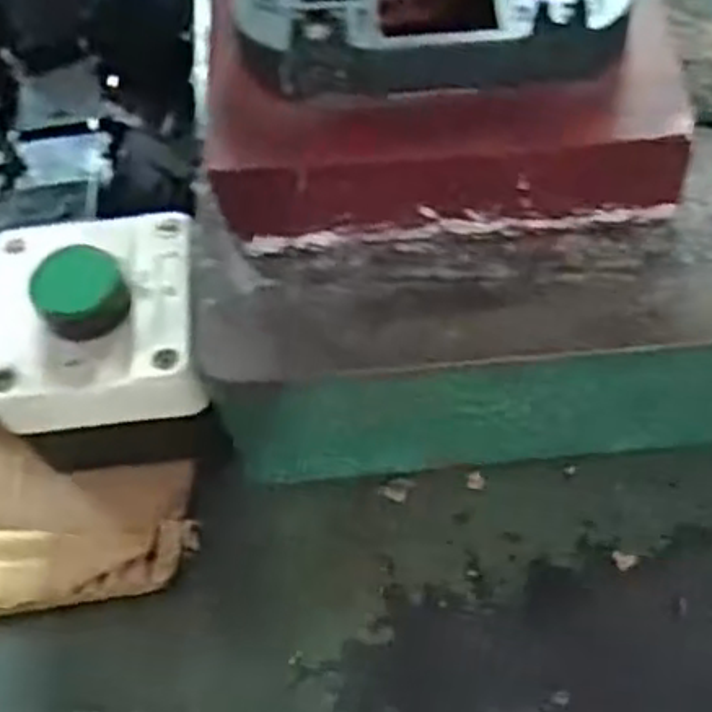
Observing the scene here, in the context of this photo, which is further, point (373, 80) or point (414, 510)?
point (414, 510)

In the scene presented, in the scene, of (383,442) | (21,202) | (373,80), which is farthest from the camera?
(21,202)

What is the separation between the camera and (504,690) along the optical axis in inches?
11.81

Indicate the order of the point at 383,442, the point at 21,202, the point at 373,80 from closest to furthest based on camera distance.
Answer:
the point at 373,80 → the point at 383,442 → the point at 21,202

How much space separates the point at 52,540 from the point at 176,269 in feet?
0.336

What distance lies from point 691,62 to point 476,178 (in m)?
0.116

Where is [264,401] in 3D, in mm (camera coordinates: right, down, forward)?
(-28, 16, 310)

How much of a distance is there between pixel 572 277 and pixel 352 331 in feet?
0.234

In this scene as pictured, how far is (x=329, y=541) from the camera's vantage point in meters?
0.336

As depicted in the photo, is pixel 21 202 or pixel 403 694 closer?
pixel 403 694

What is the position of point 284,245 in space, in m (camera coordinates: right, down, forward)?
(-0.021, -0.033, 0.320)

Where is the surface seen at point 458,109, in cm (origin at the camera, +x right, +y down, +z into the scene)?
(3.1, -6.9, 29.5)

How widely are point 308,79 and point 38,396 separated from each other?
0.127m

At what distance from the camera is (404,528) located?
0.337m

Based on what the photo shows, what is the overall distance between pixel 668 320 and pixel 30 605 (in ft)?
0.759

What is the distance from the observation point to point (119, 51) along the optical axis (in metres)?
0.408

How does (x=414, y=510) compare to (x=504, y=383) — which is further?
(x=414, y=510)

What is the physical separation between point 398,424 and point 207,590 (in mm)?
88

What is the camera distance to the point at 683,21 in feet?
1.188

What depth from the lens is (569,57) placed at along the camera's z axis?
11.40 inches

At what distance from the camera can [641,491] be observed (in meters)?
0.335

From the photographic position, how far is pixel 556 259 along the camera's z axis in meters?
0.311

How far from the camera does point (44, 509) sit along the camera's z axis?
1.146 feet
